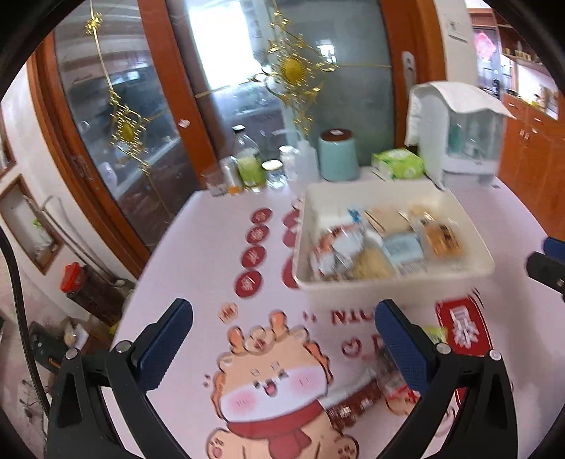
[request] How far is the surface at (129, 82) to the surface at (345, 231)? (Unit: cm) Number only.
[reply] 86.1
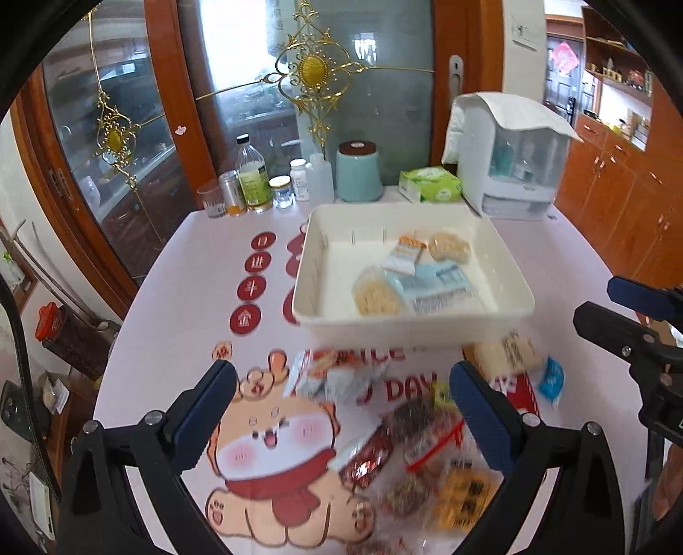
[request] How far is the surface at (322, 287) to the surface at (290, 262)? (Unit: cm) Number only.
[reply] 9.6
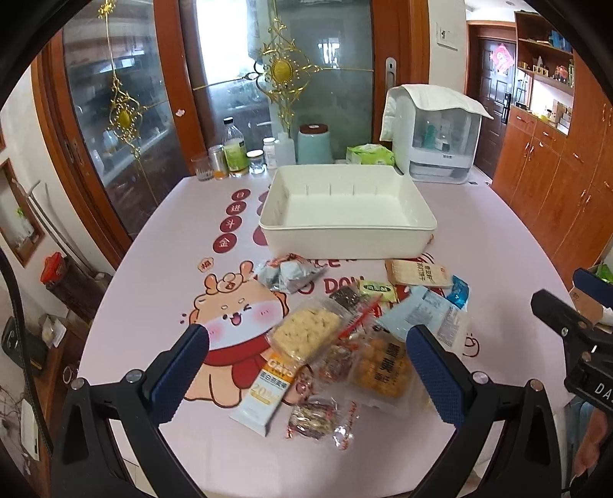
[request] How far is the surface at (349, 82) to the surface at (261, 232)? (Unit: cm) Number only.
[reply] 57.4
